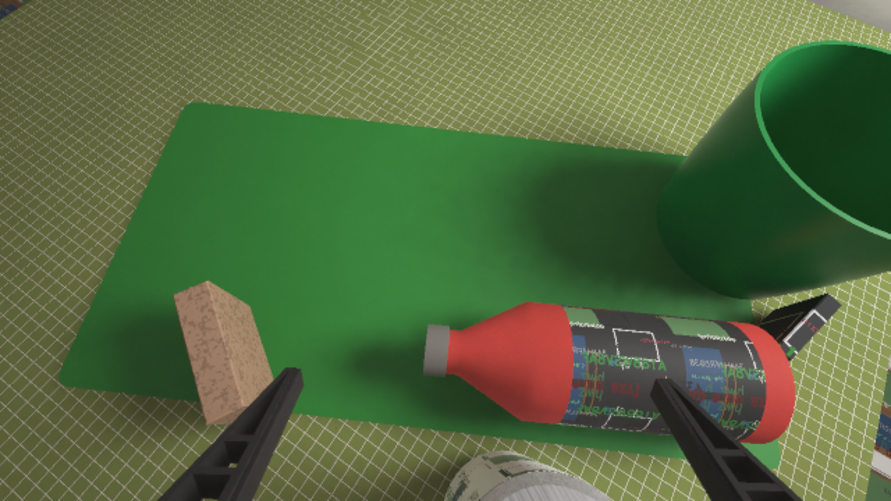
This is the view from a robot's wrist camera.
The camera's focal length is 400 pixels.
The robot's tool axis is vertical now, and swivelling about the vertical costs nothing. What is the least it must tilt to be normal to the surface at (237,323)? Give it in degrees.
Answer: 90 degrees
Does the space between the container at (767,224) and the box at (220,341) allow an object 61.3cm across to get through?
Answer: No
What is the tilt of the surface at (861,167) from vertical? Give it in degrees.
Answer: 4 degrees
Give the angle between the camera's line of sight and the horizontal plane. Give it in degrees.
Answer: 67 degrees
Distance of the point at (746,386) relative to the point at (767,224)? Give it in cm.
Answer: 8.8cm
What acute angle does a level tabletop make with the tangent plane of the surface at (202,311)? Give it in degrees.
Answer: 0 degrees
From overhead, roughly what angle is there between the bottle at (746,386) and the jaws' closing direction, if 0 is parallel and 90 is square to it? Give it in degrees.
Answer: 4 degrees
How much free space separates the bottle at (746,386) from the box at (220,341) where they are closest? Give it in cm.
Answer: 9.2cm
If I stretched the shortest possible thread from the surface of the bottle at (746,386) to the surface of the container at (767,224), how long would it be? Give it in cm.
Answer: 3.3cm
